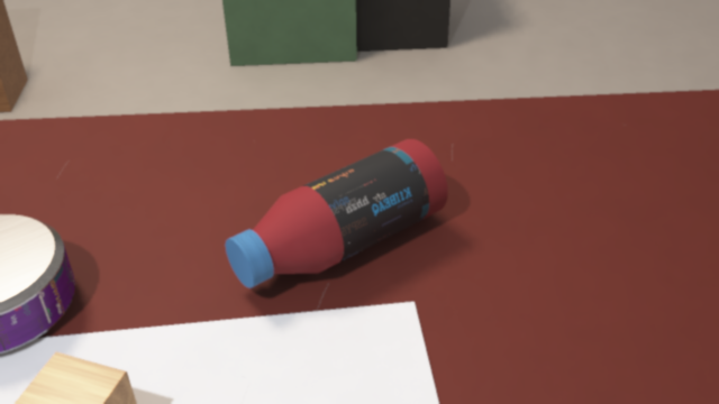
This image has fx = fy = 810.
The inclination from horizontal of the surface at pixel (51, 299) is 90°.
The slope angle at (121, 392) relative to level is 90°.
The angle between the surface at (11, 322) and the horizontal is 90°.
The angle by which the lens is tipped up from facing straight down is 51°.
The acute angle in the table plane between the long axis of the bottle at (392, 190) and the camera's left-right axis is 37°.
